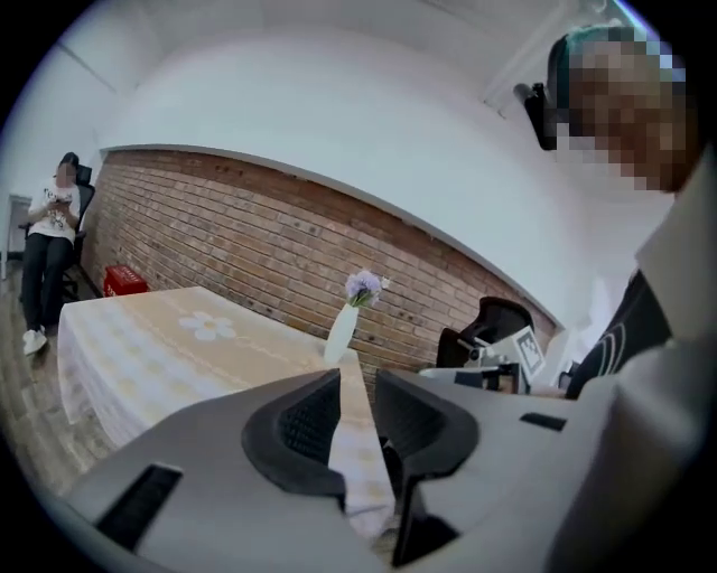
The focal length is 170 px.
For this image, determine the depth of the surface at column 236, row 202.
76.1 cm
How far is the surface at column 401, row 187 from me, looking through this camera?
73.4 cm
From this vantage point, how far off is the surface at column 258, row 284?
80.9 cm
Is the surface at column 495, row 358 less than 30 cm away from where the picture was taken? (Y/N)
Y
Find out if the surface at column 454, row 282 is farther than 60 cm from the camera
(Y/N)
Y
